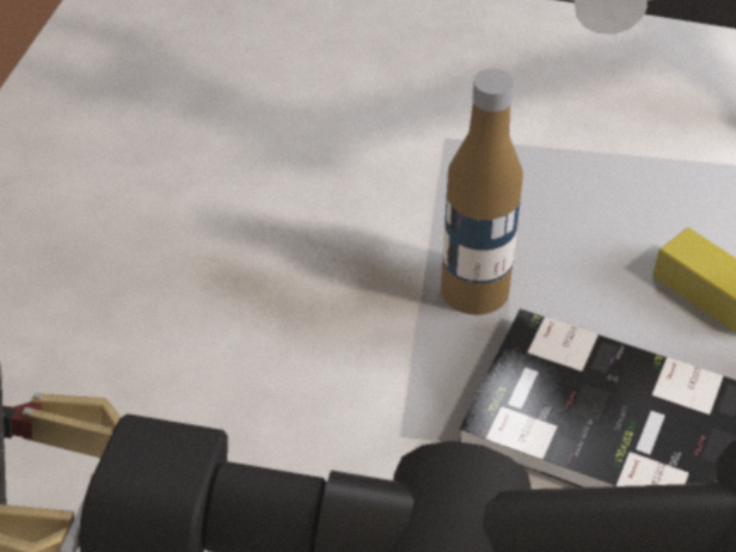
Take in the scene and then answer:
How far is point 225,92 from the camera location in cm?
136.7

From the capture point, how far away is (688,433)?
105.9 cm

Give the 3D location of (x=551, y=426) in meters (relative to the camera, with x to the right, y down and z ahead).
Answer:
(0.143, 0.117, 1.063)

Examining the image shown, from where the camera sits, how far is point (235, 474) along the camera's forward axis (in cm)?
70.3

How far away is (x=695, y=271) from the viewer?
1.152 metres

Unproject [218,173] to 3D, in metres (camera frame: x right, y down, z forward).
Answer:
(-0.141, -0.097, 1.286)

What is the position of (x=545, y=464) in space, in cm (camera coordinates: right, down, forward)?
(13.7, 14.5, 104.8)

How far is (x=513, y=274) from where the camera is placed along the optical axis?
3.930 ft

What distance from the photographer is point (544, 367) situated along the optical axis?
1.103 m

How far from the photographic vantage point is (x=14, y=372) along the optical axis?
1123 mm

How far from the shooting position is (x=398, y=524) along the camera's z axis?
2.248ft

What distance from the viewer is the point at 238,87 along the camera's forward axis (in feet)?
4.498
